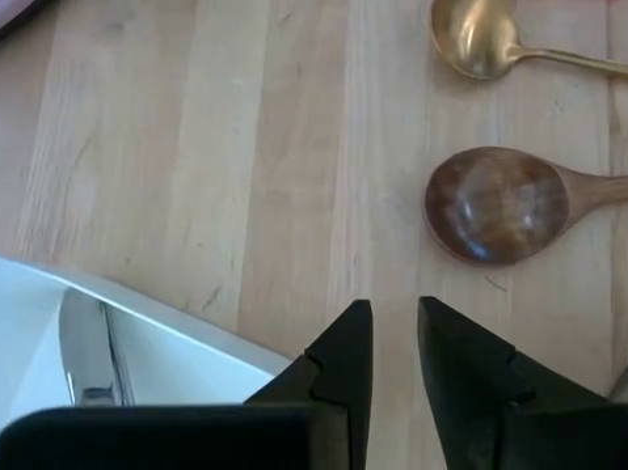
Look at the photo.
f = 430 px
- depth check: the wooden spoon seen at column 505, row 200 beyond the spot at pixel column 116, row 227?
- No
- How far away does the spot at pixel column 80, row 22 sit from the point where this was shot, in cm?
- 28.5 cm
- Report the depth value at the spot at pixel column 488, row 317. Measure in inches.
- 8.0 in
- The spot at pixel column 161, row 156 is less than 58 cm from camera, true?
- Yes
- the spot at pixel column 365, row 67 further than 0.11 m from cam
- Yes
